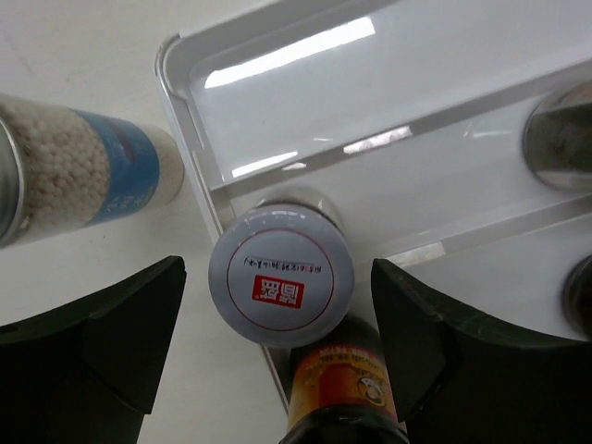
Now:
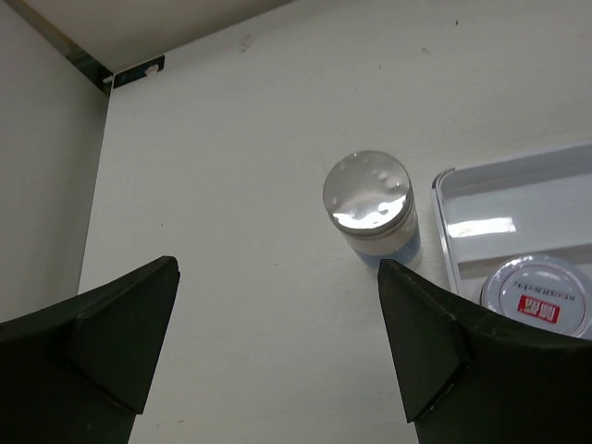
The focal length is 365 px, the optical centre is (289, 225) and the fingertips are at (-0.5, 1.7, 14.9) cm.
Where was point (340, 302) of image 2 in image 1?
[98, 252]
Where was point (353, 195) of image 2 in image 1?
out of view
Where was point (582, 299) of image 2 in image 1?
[330, 268]
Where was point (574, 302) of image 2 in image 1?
[321, 274]
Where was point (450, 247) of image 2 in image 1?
[197, 166]
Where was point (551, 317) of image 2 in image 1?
[294, 300]
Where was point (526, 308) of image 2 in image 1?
[263, 293]
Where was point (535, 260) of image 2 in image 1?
[270, 221]
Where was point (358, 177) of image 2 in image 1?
out of view
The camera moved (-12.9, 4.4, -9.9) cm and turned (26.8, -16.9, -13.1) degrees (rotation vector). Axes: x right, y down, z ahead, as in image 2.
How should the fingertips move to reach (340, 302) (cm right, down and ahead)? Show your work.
Match in image 1: (98, 252)
Lens distortion: small
With the camera's turn undone = (98, 252) rotated by (-26.8, 16.9, 13.1) degrees = (185, 394)
Parallax in x = 185 - 340 = -155 px
Pixels from centre = 185 - 289 = -104 px
Depth = (focal length × move right - pixels from centre × move ahead) / parallax = (365 × (-12.9) - (-104) × (-9.9)) / (-155) = (-4708.5 - 1029.6) / (-155) = -5738.1 / (-155) = 37.0 cm
Right of the camera ≈ 5.3 cm
Down from the camera ≈ 7.9 cm
From the fingertips = (right, down, depth) - fingertips = (5.3, 7.9, 37.0) - (-0.5, 1.7, 14.9) = (5.8, 6.2, 22.1) cm
Would the fingertips close on that exact spot? no
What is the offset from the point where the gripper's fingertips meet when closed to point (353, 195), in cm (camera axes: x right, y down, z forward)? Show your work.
Match in image 1: out of view, so can't triangulate
Depth ≈ 23.6 cm
Right of the camera = (x - centre x) × depth / focal length = (353 - 289) × 23.6 / 365 = 4.1 cm
Down from the camera = (y - centre y) × depth / focal length = (195 - 225) × 23.6 / 365 = -1.9 cm
From the fingertips = (right, down, depth) - fingertips = (4.1, -1.9, 23.6) - (-0.5, 1.7, 14.9) = (4.6, -3.6, 8.7) cm
Would the fingertips close on that exact spot? no
